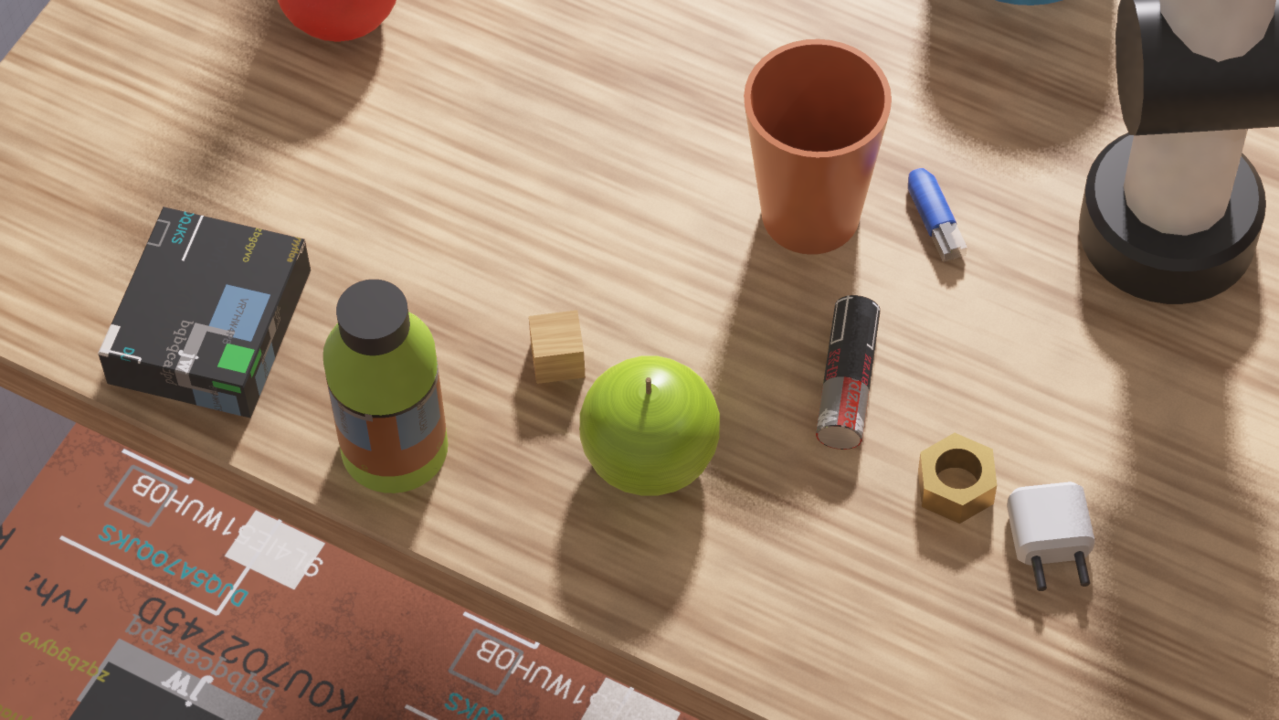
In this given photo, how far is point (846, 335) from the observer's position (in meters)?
1.365

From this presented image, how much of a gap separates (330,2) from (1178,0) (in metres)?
0.414

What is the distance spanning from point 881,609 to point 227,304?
326 millimetres

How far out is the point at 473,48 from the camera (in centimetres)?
148.1

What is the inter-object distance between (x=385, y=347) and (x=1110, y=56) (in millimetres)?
419

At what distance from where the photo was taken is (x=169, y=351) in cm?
135.8

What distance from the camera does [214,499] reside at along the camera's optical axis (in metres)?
2.339

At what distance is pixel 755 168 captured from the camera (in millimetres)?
1379

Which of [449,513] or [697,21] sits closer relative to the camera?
[449,513]

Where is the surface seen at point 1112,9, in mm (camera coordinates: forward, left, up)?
(1488, -232, 172)

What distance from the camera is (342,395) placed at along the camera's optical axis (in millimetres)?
1288

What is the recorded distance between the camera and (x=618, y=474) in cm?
131.4

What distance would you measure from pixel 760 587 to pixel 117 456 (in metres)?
1.137

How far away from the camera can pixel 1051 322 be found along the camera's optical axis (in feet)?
4.566

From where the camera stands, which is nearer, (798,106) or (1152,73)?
(1152,73)

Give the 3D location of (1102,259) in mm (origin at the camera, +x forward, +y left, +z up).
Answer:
(1391, -213, 46)

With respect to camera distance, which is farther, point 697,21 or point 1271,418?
point 697,21
